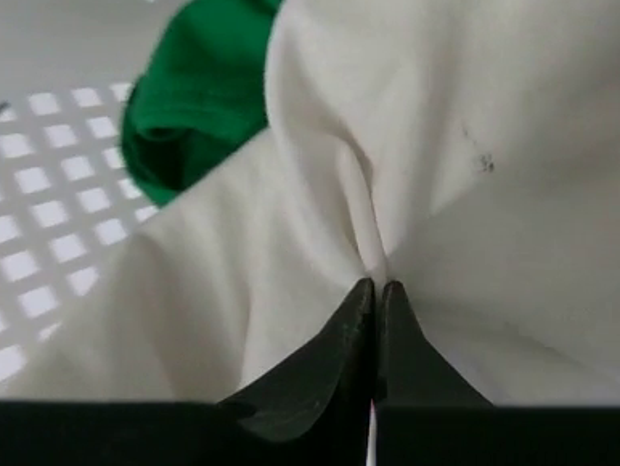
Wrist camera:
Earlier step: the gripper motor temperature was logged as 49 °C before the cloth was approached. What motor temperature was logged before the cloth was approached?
49 °C
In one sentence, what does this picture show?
A dark gripper pinches an off-white cloth beside some green fabric and a white plastic surface with square holes.
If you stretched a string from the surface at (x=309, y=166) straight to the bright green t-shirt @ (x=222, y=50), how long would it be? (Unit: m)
0.047
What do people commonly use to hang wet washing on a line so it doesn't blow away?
Clothes pegs
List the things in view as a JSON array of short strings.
["off-white cloth", "green fabric", "white plastic surface with square holes", "dark gripper fingers"]
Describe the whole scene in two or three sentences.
A dark gripper is at the bottom of the view, with its fingertips closed on a large off-white cloth. Behind the cloth is a piece of green fabric. At the left is a white plastic surface with rows of square holes, like the side of a laundry basket.
